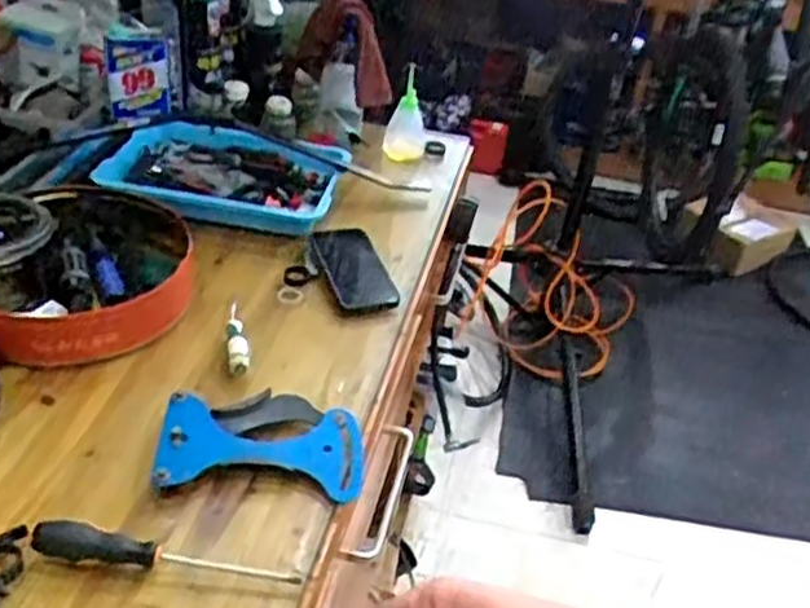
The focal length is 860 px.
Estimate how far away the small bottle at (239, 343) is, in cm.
95.7
